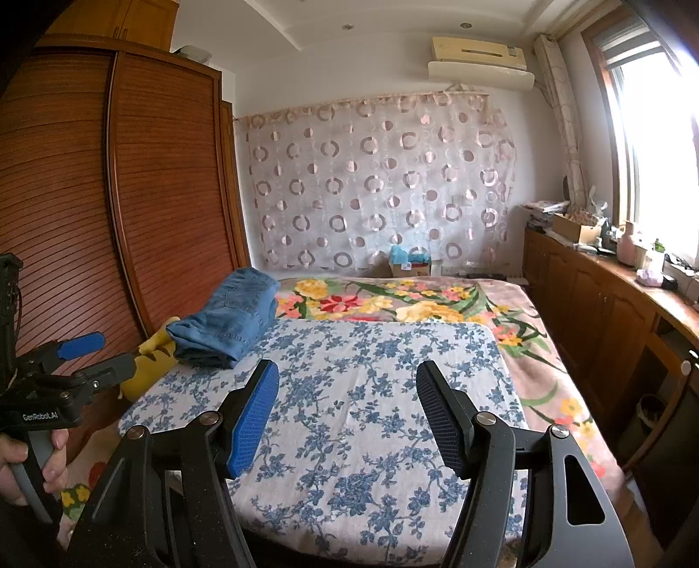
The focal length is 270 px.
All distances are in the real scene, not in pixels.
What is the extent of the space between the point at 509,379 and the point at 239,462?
440 mm

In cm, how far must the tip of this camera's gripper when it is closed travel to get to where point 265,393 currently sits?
4.3

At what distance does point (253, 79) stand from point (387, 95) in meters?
1.155

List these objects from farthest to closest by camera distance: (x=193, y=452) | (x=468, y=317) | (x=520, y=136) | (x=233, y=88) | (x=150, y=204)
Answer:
(x=233, y=88) → (x=520, y=136) → (x=468, y=317) → (x=150, y=204) → (x=193, y=452)

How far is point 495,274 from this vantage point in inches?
73.09

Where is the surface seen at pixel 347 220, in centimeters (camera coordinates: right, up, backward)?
(-0.7, 60.3, -200.4)

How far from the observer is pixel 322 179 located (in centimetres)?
190.4

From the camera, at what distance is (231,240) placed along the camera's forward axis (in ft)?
4.179

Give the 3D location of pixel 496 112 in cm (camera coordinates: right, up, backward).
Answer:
(107.1, 135.5, -140.4)

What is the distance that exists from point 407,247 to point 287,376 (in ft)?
5.740

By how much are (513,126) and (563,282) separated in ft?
3.890

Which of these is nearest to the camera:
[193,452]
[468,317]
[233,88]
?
[193,452]

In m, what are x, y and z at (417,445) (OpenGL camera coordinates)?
(0.084, -0.177, -0.290)

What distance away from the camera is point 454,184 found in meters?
1.718

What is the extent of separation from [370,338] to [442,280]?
3.378 ft

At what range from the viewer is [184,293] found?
3.188 ft

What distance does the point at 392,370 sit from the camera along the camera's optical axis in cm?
43.4

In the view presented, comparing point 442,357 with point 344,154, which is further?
point 344,154

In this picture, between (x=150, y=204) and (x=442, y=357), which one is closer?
(x=442, y=357)

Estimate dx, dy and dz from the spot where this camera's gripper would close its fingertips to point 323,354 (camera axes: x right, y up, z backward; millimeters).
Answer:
(-47, -61, -355)

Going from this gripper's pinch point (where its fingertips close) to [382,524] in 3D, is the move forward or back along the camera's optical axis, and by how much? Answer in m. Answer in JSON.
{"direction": "forward", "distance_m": 0.072}

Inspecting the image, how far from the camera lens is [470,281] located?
4.544ft

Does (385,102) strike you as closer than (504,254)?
Yes

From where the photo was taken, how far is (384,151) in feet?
5.680

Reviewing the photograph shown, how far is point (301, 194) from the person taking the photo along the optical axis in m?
1.979

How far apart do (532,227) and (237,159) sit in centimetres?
240.2

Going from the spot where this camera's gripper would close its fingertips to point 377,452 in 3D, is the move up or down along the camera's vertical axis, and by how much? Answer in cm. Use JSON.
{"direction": "down", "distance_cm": 14.4}
